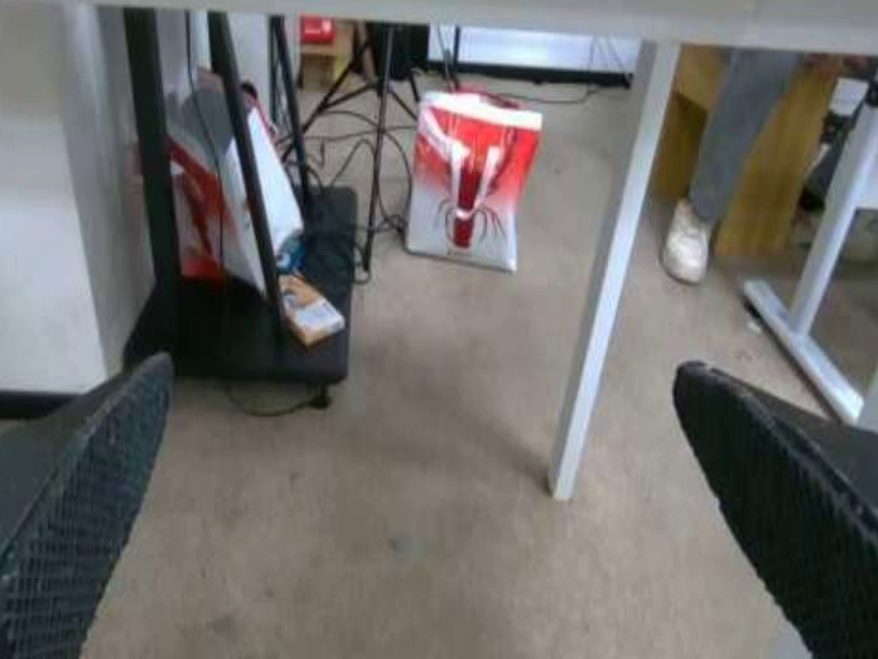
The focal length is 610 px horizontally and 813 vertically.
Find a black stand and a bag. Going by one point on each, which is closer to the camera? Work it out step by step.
Black stand: pixel (221, 331), depth ≈ 120.9 cm
Bag: pixel (477, 139), depth ≈ 149.3 cm
Compare the depths: 120.9 < 149.3
Closer to the camera: black stand
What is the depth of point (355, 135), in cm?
218.2
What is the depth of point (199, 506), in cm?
100.5
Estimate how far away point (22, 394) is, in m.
1.096
